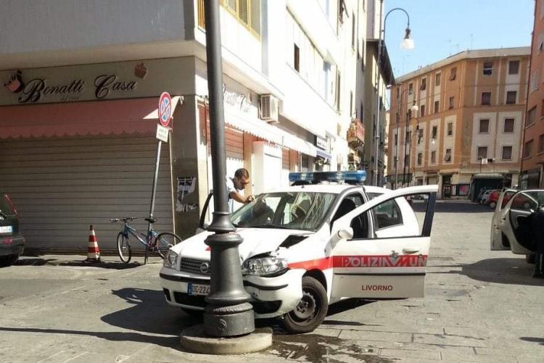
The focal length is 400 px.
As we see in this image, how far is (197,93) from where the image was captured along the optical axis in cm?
895

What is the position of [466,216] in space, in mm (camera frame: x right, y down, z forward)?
(11314, 2030, 23484)

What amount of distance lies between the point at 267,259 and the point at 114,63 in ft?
23.4

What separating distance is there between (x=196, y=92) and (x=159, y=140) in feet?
5.73

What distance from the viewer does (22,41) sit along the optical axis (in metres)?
8.48

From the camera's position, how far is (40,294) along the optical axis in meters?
6.10

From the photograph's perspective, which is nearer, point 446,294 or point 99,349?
point 99,349

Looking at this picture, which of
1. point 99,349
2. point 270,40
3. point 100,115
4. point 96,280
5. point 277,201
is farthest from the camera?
point 270,40

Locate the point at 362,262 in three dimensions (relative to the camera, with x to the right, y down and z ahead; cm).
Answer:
(103, 92, 457)

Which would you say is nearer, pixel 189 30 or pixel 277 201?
pixel 277 201

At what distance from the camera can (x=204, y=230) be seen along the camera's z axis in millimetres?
5156

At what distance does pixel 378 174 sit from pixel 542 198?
3406 centimetres

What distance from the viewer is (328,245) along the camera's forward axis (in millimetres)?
4527

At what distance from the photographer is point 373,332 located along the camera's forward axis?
14.6 feet

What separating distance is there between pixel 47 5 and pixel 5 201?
412cm

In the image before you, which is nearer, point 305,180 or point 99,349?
point 99,349

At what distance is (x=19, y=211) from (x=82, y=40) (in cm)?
490

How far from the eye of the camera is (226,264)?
4000 mm

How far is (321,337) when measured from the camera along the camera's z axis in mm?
4324

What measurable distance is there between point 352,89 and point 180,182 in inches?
835

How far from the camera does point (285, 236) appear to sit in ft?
14.7

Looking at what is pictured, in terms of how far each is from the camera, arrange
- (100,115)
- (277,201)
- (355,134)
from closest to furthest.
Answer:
(277,201) < (100,115) < (355,134)

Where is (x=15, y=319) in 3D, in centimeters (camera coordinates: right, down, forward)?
(-315, 169, 494)
